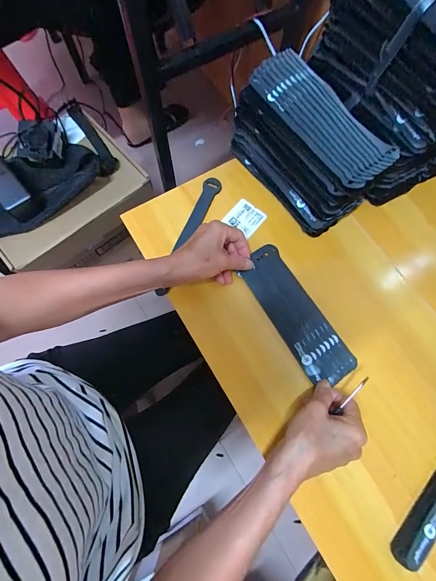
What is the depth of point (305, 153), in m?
0.357
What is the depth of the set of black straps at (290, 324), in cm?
39.6
